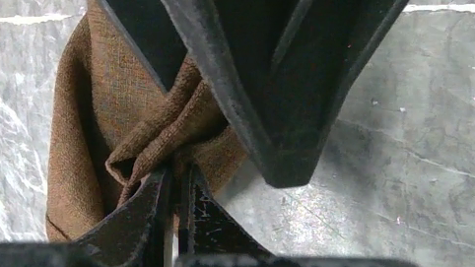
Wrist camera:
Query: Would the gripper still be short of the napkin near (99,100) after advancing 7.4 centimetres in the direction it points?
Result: No.
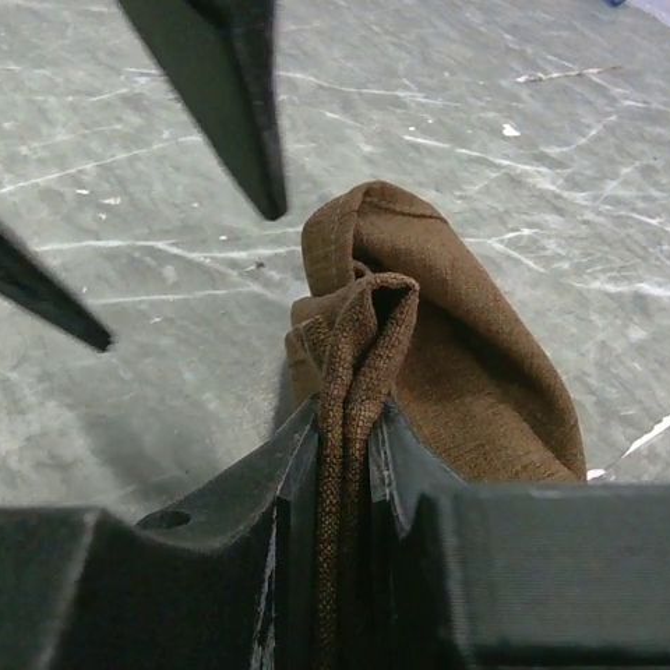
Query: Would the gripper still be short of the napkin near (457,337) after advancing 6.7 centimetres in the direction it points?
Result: No.
